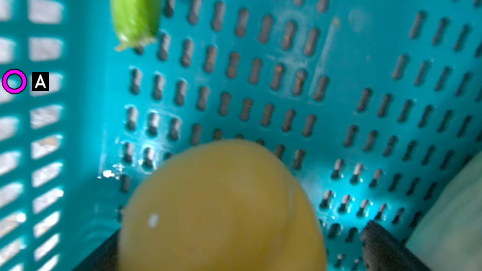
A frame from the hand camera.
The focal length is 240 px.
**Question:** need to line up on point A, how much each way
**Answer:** Left by 6.6 centimeters, up by 6.2 centimeters

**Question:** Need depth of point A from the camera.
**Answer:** 6.7 centimeters

